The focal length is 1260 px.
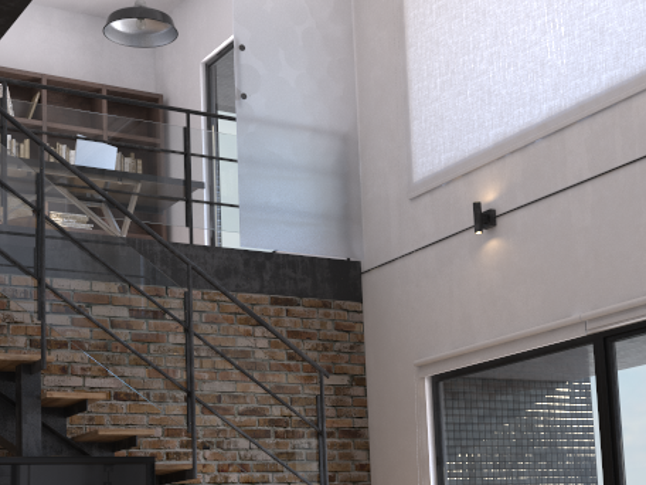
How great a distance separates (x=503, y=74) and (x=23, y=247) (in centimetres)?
292

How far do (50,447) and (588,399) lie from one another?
9.56 feet

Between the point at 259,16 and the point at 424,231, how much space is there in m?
1.89

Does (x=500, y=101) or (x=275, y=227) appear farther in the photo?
(x=275, y=227)

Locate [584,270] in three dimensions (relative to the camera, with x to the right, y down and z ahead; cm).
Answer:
(141, 14, 669)

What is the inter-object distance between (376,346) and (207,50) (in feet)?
12.9

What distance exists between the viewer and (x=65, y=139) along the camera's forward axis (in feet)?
26.2

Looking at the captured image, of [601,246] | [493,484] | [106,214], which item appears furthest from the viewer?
[106,214]

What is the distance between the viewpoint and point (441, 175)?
26.1 ft

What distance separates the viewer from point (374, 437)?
8.36 meters

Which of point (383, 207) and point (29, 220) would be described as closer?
point (29, 220)

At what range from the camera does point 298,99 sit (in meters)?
8.70

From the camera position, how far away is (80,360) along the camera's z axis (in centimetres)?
756

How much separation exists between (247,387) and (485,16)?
2678mm

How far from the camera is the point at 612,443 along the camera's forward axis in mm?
6447

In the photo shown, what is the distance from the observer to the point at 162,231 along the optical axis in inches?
456

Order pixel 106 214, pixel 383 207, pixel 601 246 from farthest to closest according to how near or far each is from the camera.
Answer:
pixel 383 207, pixel 106 214, pixel 601 246

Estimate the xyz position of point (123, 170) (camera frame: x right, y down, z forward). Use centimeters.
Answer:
(-123, -44, 811)

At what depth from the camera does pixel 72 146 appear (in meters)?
7.99

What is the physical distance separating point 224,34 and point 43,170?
4.60 meters

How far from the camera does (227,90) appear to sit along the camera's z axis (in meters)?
11.0

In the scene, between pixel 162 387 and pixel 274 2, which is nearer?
pixel 162 387

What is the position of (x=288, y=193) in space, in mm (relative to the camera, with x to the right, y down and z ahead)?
(-224, -319, 8483)
